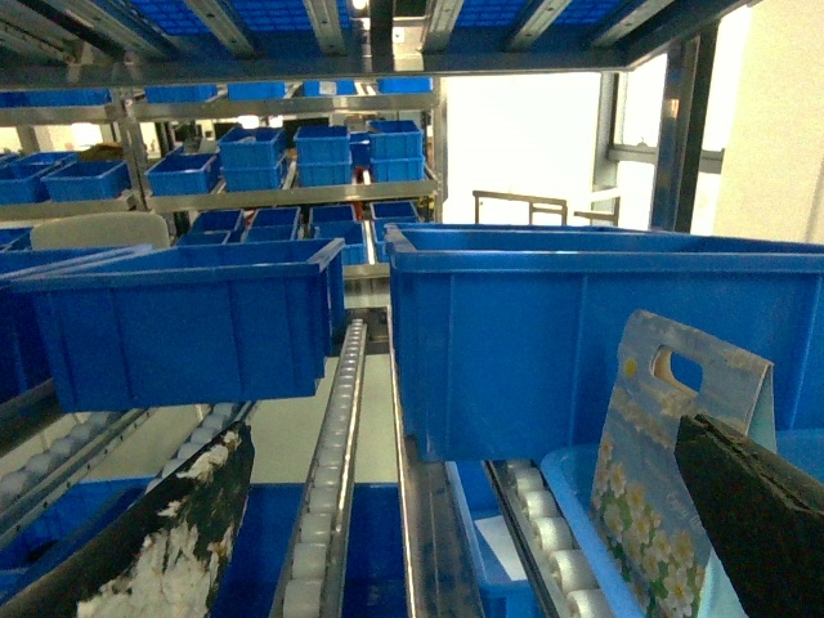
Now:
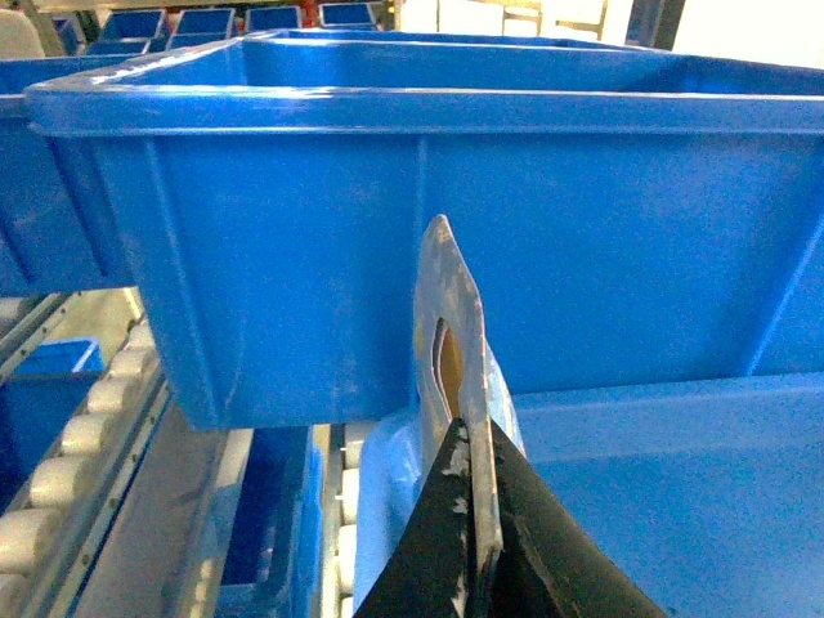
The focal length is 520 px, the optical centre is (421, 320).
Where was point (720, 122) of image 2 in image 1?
[739, 266]
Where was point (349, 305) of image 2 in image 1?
[535, 372]
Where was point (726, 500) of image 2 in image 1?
hidden
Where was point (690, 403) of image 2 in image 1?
hidden
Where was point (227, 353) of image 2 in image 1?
[459, 402]
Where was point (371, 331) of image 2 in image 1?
[546, 389]
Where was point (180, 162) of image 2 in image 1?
[461, 288]
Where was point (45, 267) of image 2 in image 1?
[261, 380]
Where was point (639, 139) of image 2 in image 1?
[696, 275]
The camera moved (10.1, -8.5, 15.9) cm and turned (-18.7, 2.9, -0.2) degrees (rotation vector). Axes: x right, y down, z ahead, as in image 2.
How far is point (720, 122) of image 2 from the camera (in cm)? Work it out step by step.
Same point in image 1: (739, 266)
Lens distortion: small
Without the rotation = (739, 266) rotated by (18.7, -2.9, 0.2) degrees = (731, 87)
Shift in y = 87 − 122 = -35 px
Pixels from centre = 87 − 320 = -233 px
Depth = (focal length × move down − pixels from centre × move ahead) ÷ shift = (520 × (-8.5) − (-233) × 15.9) ÷ (-35) = (-4420 − (-3704.7)) ÷ (-35) = -715.3 ÷ (-35) = 20.4 cm
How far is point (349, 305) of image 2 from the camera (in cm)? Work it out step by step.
Same point in image 1: (535, 372)
Lens distortion: small
Without the rotation = (535, 372) rotated by (18.7, -2.9, 0.2) degrees = (510, 201)
Shift in x = 510 − 349 = 161 px
Pixels from centre = 510 − 421 = 89 px
Depth = (focal length × move right − pixels from centre × move ahead) ÷ shift = (520 × 10.1 − 89 × 15.9) ÷ 161 = (5252 − 1415.1) ÷ 161 = 3836.9 ÷ 161 = 23.8 cm
